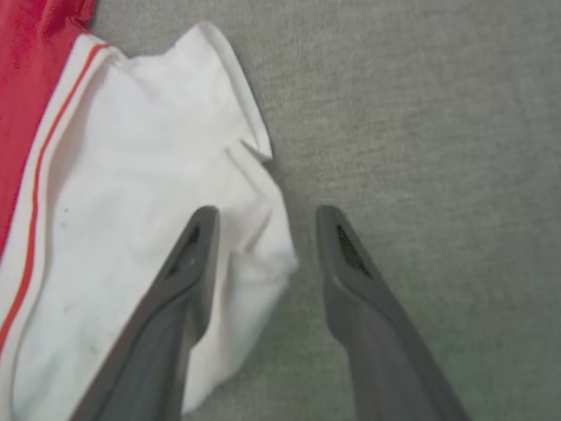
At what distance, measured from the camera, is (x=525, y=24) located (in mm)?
156

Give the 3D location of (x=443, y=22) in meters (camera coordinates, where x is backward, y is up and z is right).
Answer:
(-0.163, 0.074, 0.064)

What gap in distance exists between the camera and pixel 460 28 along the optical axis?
161 millimetres

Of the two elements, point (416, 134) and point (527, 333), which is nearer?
point (527, 333)

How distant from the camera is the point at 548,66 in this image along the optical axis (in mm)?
150

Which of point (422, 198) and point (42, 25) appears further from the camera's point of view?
point (42, 25)

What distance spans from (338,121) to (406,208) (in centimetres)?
4.1

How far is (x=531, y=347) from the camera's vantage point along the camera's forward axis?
0.129m

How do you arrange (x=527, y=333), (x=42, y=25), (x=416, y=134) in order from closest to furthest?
(x=527, y=333), (x=416, y=134), (x=42, y=25)

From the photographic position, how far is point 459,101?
15.2 cm

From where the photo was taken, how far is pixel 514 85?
15.0cm

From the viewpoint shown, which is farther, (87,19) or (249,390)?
(87,19)

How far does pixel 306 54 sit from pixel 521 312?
4.75 inches

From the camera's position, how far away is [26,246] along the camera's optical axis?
0.537 feet

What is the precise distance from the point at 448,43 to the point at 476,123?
3.6cm

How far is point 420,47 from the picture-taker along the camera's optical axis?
0.161 meters

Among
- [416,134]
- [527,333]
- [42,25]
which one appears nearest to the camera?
[527,333]

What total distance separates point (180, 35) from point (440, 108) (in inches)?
4.58

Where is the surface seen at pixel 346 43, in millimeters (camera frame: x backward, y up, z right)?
(-167, 68, 27)

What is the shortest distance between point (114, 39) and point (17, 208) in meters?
0.090

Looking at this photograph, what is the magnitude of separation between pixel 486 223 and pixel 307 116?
0.073 meters

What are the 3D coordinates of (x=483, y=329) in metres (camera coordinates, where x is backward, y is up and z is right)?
(-0.133, -0.037, 0.063)

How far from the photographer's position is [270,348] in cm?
14.3
